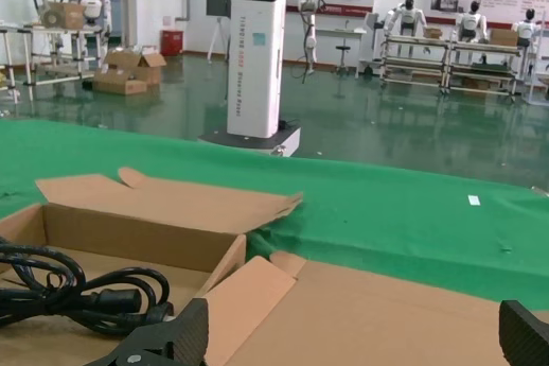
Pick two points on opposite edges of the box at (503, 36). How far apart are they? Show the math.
Real span ≈ 33.9 cm
Endpoints: (491, 35), (517, 39)
Span in the image = √((517 - 491)² + (39 - 35)²) = 26 px
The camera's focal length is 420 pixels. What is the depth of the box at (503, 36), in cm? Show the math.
Distance = focal length · real span / span in the image = 420 · 33.9 / 26 = 547.6 cm
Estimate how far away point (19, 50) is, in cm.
452.2
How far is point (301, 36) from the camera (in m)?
6.04
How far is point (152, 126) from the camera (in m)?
3.60
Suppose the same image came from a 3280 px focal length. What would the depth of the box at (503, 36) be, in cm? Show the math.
Distance = focal length · real span / span in the image = 3280 · 33.9 / 26 = 4276.6 cm
